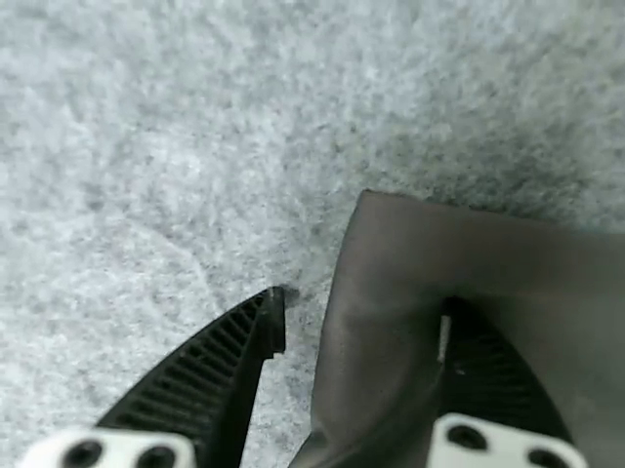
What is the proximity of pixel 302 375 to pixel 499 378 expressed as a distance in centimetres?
7.4

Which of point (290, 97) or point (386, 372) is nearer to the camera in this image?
point (290, 97)

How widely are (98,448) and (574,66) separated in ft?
0.385

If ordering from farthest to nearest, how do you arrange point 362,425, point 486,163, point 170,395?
point 362,425
point 486,163
point 170,395

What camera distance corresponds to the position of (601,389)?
0.128 meters

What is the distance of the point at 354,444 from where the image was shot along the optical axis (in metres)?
0.135

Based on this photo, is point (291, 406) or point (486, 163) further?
point (291, 406)

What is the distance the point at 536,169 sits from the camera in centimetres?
10.8

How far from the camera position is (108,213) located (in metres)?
0.119

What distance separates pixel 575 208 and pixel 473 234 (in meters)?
0.028

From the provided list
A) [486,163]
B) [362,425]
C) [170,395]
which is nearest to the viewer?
[170,395]

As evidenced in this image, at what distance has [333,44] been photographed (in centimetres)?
9.4

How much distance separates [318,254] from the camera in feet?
0.405

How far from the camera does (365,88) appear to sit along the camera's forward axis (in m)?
0.099

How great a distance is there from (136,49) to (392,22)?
0.054 m

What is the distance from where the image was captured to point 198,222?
0.391ft

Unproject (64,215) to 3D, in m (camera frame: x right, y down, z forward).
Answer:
(-0.063, -0.003, 0.120)

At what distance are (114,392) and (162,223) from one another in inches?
2.95

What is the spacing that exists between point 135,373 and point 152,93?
0.319ft

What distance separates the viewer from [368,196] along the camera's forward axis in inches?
4.40

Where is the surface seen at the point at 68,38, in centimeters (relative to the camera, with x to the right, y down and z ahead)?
(-5.0, -4.1, 9.5)

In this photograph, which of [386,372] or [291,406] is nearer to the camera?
[386,372]

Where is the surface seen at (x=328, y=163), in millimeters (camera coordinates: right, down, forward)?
(7, -16, 109)
